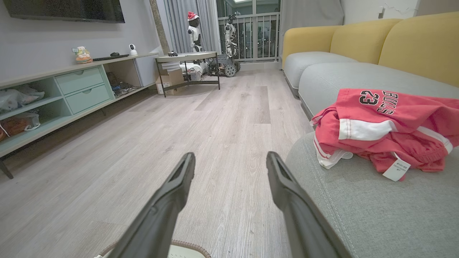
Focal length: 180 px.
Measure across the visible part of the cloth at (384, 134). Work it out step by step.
Real size ≈ 15.2 cm
Edges: (382, 172), (387, 91)
Apparent size = √((387 - 382)² + (172 - 91)²) = 81 px
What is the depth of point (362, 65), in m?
1.294
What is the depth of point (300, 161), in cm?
44.4
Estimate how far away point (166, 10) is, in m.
3.368
